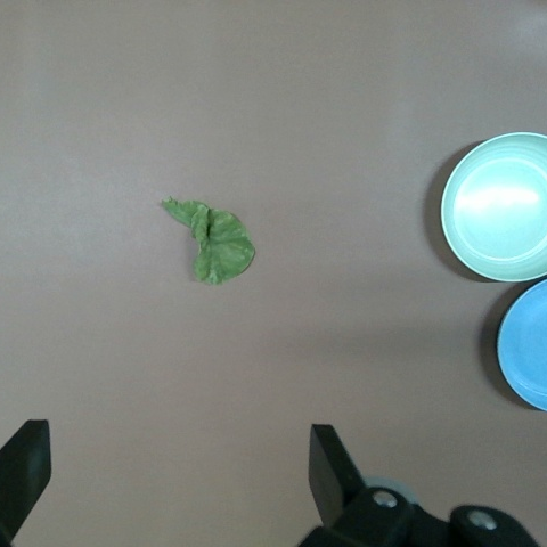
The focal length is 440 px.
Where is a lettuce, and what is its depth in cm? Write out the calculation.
Location: (218, 242)
Edge pixels: (196, 201), (232, 277)
Apparent span = sqrt((232 - 196)**2 + (277 - 201)**2) = 84 px
True span ~ 12.0 cm
Depth = focal length * true span / apparent span = 440 * 12.0 / 84 = 62.9 cm
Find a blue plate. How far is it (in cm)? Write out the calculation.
Location: (538, 342)
Edge pixels: (532, 286), (532, 406)
Apparent span = 406 - 286 = 120 px
True span ~ 16.7 cm
Depth = focal length * true span / apparent span = 440 * 16.7 / 120 = 61.2 cm
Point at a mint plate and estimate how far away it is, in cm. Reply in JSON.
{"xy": [507, 204], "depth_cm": 60.3}
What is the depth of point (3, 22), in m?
0.629
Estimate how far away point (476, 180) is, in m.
0.602
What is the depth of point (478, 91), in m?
0.602
